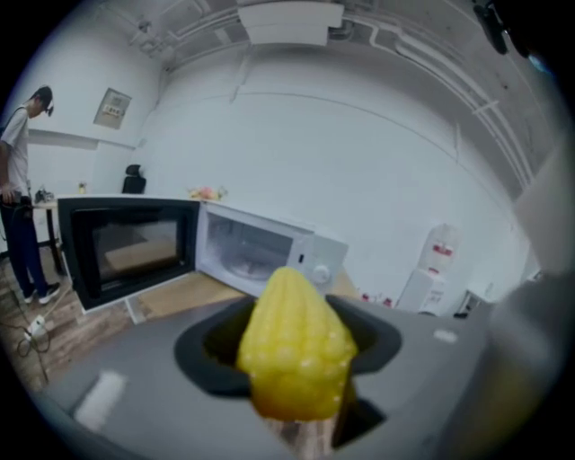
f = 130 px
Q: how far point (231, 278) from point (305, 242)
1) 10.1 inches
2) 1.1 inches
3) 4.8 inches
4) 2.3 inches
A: 1
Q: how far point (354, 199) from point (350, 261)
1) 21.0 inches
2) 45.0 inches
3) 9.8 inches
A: 1
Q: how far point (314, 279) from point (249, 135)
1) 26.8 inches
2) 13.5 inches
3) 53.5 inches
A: 3
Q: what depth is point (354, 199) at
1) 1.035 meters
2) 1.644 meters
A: 1
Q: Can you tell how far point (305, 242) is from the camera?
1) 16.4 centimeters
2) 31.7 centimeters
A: 2
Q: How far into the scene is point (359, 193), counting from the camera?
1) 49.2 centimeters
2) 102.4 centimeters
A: 2
